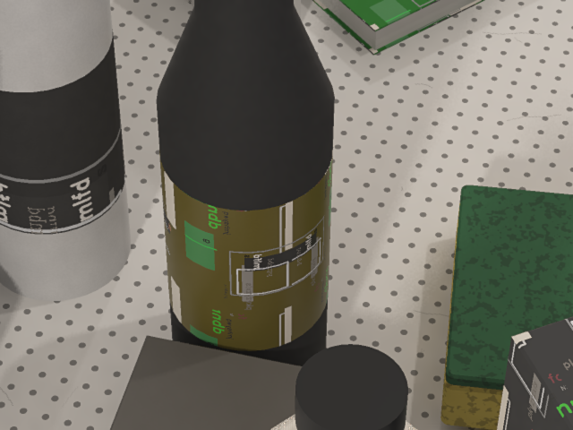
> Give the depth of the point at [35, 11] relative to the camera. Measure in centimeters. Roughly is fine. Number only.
61
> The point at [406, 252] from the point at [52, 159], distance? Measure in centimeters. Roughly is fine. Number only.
16
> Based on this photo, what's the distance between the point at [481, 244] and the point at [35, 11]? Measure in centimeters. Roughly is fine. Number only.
20
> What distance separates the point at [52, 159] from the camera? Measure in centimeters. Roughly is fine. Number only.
66
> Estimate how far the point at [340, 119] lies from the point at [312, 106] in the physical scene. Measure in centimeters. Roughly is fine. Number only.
21
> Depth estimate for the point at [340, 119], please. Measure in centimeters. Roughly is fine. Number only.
79
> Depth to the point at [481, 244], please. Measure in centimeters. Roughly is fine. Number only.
70
